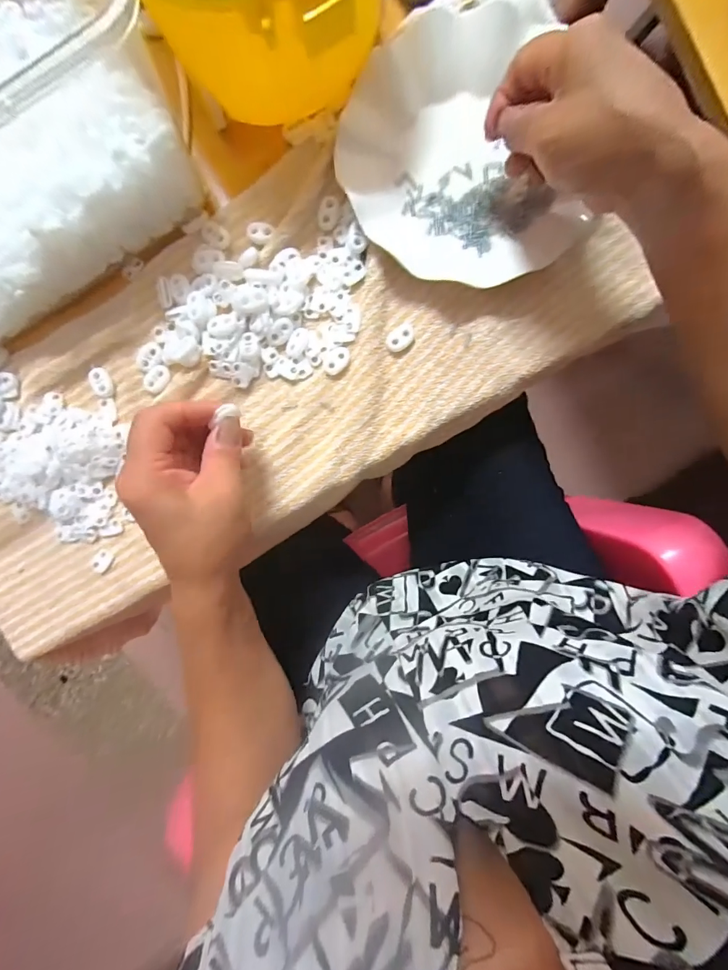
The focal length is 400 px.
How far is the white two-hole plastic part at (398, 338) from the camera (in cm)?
29.9
